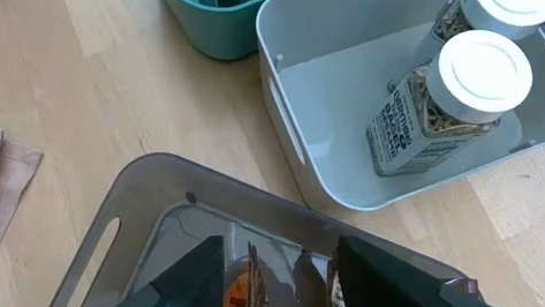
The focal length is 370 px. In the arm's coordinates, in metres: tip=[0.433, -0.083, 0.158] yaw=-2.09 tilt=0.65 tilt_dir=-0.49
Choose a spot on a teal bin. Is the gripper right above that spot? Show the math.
Teal bin: pixel (218, 27)
Going straight down, the gripper lands at: (267, 276)
Error right in the image: about -0.031 m
Error up in the image: about 0.154 m
Image right, in the arm's axes = (cos(yaw), sin(yaw)) = (cos(-2.09), sin(-2.09)) = (-0.496, -0.868)
Image up, in the arm's axes = (-sin(yaw), cos(yaw)) = (0.868, -0.496)
Move = error right * image right + error up * image up = -0.031 * (-0.496, -0.868) + 0.154 * (0.868, -0.496) = (0.149, -0.049) m
Goal = tip + move = (0.433, -0.083) + (0.149, -0.049) = (0.582, -0.132) m
Length of the move = sqrt(0.149^2 + (-0.049)^2) = 0.157 m
Lined up (within 0.02 m)? 0.157 >= 0.02, so no
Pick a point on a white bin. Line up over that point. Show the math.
White bin: pixel (343, 27)
Going straight down, the gripper lands at: (267, 276)
Error right in the image: about 0.058 m
Error up in the image: about 0.176 m
Image right, in the arm's axes = (cos(yaw), sin(yaw)) = (cos(-2.09), sin(-2.09)) = (-0.496, -0.868)
Image up, in the arm's axes = (-sin(yaw), cos(yaw)) = (0.868, -0.496)
Move = error right * image right + error up * image up = 0.058 * (-0.496, -0.868) + 0.176 * (0.868, -0.496) = (0.124, -0.138) m
Goal = tip + move = (0.433, -0.083) + (0.124, -0.138) = (0.557, -0.221) m
Length of the move = sqrt(0.124^2 + (-0.138)^2) = 0.186 m
Lined up before moving (within 0.02 m)? 0.186 >= 0.02, so no
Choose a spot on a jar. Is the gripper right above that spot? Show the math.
Jar: pixel (448, 102)
Going straight down, the gripper lands at: (267, 276)
Error right in the image: about 0.087 m
Error up in the image: about 0.076 m
Image right, in the arm's axes = (cos(yaw), sin(yaw)) = (cos(-2.09), sin(-2.09)) = (-0.496, -0.868)
Image up, in the arm's axes = (-sin(yaw), cos(yaw)) = (0.868, -0.496)
Move = error right * image right + error up * image up = 0.087 * (-0.496, -0.868) + 0.076 * (0.868, -0.496) = (0.023, -0.113) m
Goal = tip + move = (0.433, -0.083) + (0.023, -0.113) = (0.456, -0.196) m
Length of the move = sqrt(0.023^2 + (-0.113)^2) = 0.115 m
Lined up (within 0.02 m)? 0.115 >= 0.02, so no
